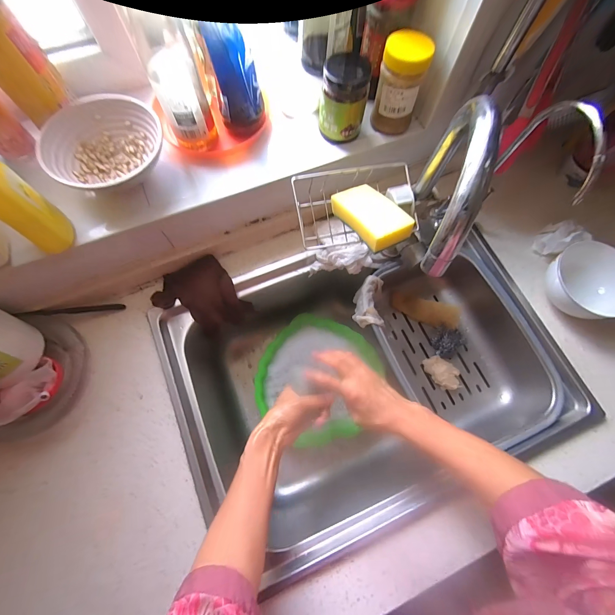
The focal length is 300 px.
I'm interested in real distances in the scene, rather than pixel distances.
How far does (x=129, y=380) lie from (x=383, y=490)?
0.545 m

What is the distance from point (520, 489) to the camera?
32.4 cm

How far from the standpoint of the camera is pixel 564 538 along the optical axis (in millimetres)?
279

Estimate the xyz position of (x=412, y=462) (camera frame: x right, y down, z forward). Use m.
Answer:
(0.222, 0.328, 0.636)

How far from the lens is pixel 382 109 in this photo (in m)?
0.462

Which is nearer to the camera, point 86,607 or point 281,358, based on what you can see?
point 86,607

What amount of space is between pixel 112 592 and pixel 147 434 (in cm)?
19.4

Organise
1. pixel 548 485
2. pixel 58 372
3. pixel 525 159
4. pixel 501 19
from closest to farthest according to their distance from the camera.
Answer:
1. pixel 548 485
2. pixel 501 19
3. pixel 58 372
4. pixel 525 159

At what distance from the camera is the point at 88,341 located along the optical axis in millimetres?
477

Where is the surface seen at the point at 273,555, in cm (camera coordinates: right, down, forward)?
(-4.8, 35.3, 42.8)

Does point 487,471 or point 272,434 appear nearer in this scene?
point 487,471

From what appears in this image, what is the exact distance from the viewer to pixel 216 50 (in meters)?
0.374

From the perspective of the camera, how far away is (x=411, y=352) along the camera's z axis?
1.998 feet

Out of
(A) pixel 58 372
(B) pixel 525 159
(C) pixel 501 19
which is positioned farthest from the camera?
(B) pixel 525 159

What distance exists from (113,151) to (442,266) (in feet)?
1.624

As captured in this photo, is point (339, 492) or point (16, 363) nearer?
point (16, 363)

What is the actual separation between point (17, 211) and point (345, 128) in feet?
1.426

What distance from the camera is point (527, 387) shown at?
54.2 centimetres

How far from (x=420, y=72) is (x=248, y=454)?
571mm

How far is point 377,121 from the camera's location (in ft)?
1.612

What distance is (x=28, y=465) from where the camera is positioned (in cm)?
43.1

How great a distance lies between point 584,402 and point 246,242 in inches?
24.44

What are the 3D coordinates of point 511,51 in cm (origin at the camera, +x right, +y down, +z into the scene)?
(25.8, -32.4, 38.1)
